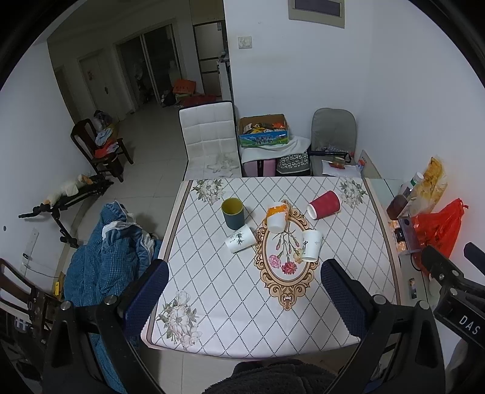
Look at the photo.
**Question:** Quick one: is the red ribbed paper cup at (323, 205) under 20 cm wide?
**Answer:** Yes.

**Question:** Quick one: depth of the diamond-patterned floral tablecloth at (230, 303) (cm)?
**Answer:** Approximately 48.9 cm.

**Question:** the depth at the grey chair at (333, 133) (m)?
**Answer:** Roughly 1.240 m.

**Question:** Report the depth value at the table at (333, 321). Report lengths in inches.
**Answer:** Close to 16.5 in.

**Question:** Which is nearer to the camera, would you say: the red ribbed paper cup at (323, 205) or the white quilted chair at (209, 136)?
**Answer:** Pretty sure it's the red ribbed paper cup.

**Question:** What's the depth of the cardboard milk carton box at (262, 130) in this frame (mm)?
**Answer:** About 1230 mm from the camera.

